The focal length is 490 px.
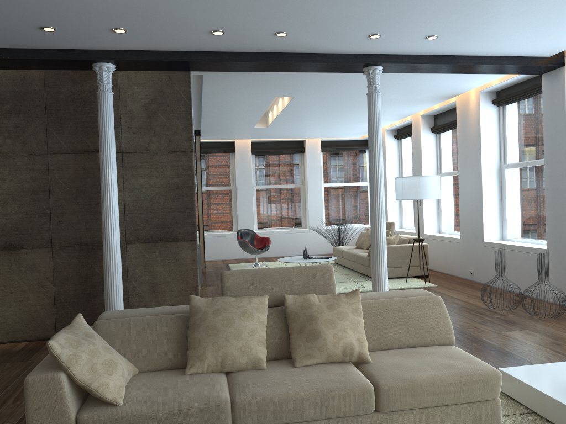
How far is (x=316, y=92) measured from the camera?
7216 millimetres

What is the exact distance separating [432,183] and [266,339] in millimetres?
5141

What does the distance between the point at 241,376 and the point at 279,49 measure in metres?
3.52

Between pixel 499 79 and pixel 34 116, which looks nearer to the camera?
pixel 34 116

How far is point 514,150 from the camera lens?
7.39 meters

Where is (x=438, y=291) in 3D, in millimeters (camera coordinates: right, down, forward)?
(2275, 1172, 7191)

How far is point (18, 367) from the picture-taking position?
4383 millimetres

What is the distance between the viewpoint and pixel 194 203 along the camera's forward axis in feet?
18.1

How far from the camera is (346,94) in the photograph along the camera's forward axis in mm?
7443

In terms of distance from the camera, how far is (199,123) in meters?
9.97

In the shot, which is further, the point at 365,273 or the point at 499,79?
the point at 365,273

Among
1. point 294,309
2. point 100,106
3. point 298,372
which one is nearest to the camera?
point 298,372

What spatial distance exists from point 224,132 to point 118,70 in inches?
216

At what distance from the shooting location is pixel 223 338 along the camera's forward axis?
2.94 meters

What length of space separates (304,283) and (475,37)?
332cm

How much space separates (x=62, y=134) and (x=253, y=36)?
2.34m

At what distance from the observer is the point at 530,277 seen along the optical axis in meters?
6.58

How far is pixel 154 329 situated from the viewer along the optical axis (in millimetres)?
3077

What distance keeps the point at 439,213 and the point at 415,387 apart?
7.39m

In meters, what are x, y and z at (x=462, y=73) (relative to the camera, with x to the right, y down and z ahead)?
(2.21, -1.70, 6.02)

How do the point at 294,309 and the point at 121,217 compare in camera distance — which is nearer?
the point at 294,309

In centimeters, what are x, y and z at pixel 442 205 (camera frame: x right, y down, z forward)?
(311, -12, 955)

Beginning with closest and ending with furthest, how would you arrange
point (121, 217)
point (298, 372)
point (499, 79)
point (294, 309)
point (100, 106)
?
point (298, 372), point (294, 309), point (100, 106), point (121, 217), point (499, 79)
